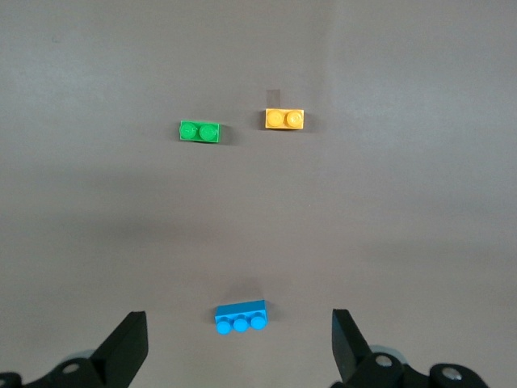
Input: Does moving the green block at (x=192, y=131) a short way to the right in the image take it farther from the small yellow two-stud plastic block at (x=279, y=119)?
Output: no
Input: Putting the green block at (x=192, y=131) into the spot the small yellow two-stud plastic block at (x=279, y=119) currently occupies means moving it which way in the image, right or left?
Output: right
